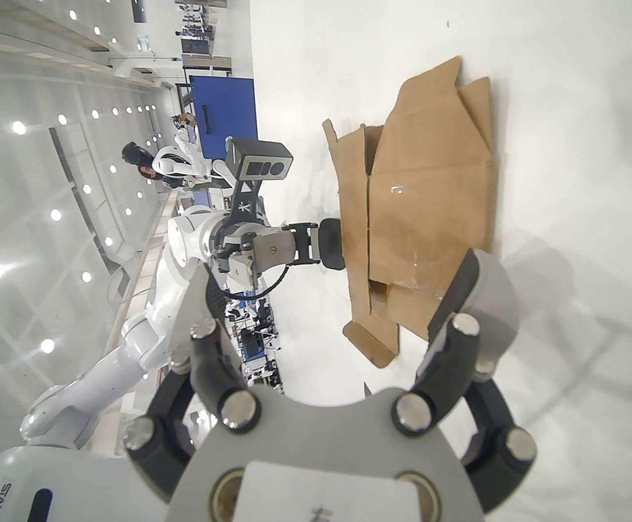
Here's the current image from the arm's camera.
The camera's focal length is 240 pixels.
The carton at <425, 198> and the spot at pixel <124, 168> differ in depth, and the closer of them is the carton at <425, 198>.
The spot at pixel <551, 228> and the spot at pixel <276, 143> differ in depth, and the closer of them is the spot at pixel <551, 228>.
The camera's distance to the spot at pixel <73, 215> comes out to 430cm.
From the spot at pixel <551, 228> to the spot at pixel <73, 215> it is 660cm.
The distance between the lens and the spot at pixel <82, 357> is 409cm.
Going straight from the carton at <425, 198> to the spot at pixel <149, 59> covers 717cm.
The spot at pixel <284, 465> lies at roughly 5cm from the camera.
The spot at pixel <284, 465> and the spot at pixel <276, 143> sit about 28cm from each other.
